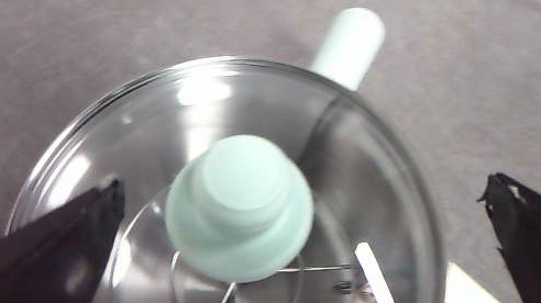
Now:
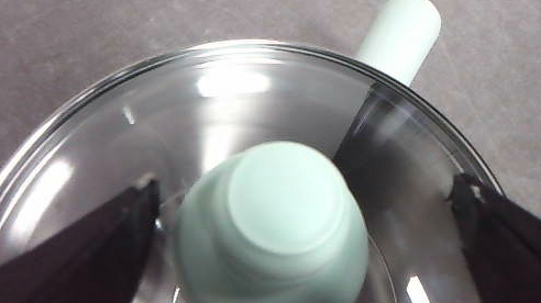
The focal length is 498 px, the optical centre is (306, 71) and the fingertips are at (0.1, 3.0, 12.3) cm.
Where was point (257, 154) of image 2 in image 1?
[223, 144]
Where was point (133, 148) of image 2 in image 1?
[132, 149]
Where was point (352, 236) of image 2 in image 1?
[293, 196]
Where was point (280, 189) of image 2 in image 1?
[240, 167]
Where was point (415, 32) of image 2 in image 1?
[357, 42]
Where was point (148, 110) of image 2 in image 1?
[141, 118]
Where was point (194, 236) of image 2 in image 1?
[181, 208]
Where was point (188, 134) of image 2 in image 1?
[174, 136]
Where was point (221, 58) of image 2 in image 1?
[196, 74]
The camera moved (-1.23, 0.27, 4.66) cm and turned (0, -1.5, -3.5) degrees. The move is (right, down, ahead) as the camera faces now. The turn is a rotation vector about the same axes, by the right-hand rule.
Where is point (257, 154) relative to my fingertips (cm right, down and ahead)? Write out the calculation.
Same point in image 1: (223, 144)
Lens distortion: small
Without the rotation = (223, 144) rotated by (0, 1.5, 3.5) degrees = (232, 139)
Shift in x = 232 − 257 = -25 px
Pixels from centre = 232 − 306 = -74 px
Depth = (focal length × move right − pixels from centre × move ahead) ÷ shift = (498 × (-1.23) − (-74) × 4.66) ÷ (-25) = (-612.54 − (-344.84)) ÷ (-25) = -267.7 ÷ (-25) = 10.7 cm
Right of the camera = (x − centre x) × depth ÷ focal length = (257 − 306) × 10.7 ÷ 498 = -1.1 cm
Down from the camera = (y − centre y) × depth ÷ focal length = (154 − 71) × 10.7 ÷ 498 = 1.8 cm
From the fingertips = (right, down, depth) − fingertips = (-1.1, 1.8, 10.7) − (0.1, 3.0, 12.3) = (-1.2, -1.2, -1.6) cm
Would the fingertips close on that exact spot? maybe
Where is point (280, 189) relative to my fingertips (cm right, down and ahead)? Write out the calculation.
Same point in image 1: (240, 167)
Lens distortion: small
Without the rotation = (240, 167) rotated by (0, 1.5, 3.5) degrees = (248, 163)
Shift in x = 248 − 280 = -32 px
Pixels from centre = 248 − 306 = -58 px
Depth = (focal length × move right − pixels from centre × move ahead) ÷ shift = (498 × (-1.23) − (-58) × 4.66) ÷ (-32) = (-612.54 − (-270.28)) ÷ (-32) = -342.26 ÷ (-32) = 10.7 cm
Right of the camera = (x − centre x) × depth ÷ focal length = (280 − 306) × 10.7 ÷ 498 = -0.6 cm
Down from the camera = (y − centre y) × depth ÷ focal length = (189 − 71) × 10.7 ÷ 498 = 2.5 cm
From the fingertips = (right, down, depth) − fingertips = (-0.6, 2.5, 10.7) − (0.1, 3.0, 12.3) = (-0.7, -0.5, -1.6) cm
Would the fingertips close on that exact spot? yes
